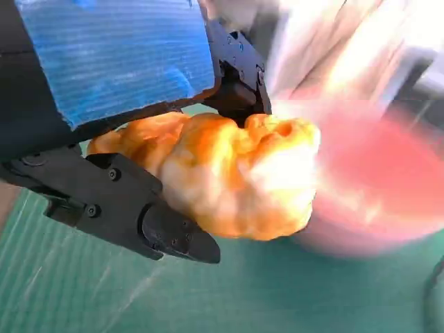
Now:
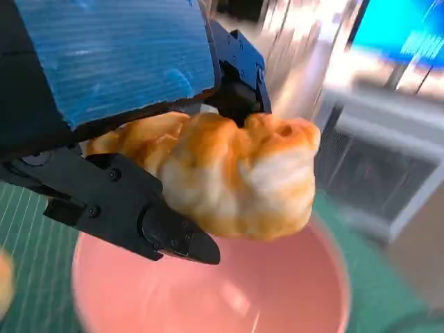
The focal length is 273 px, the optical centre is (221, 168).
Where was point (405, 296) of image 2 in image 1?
out of view
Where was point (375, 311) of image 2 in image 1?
out of view
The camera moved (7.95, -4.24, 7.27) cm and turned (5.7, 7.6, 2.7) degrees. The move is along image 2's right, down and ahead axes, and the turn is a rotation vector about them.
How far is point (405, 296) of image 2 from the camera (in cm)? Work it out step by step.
Match in image 1: out of view, so can't triangulate
Depth by eye ≈ 31.1 cm
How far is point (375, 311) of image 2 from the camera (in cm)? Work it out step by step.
Match in image 1: out of view, so can't triangulate
Depth by eye ≈ 28.7 cm
